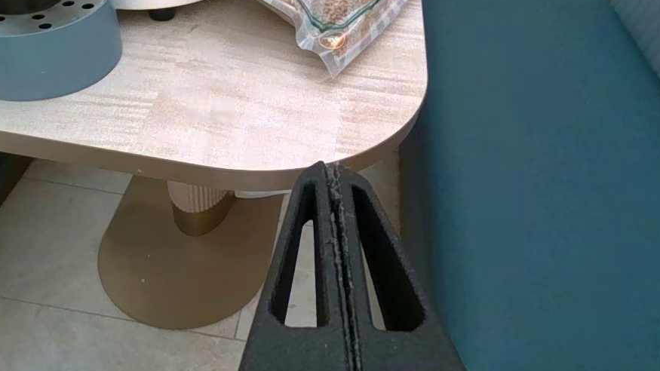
Q: Compute the norm of the vector from the surface at column 74, row 289 to the surface at column 496, row 310. A rough figure will do.
A: 0.82 metres
Q: Checking: how far is the surface at column 486, row 308 from the surface at column 57, row 302? A rough figure will do.
A: 0.82 metres
Q: What's the depth of the surface at column 557, row 218 in this frame? A rough figure will do.
A: 0.76 metres
Q: Find the distance between the surface at column 427, row 124 and the camera. A rough figure will do.
A: 0.90 metres
Q: So how far away from us is the surface at column 57, row 302 in this picture? A rough figure will do.
A: 0.95 metres
Q: Depth of the surface at column 486, row 308 from the viewer? A rough figure will do.
A: 0.63 metres
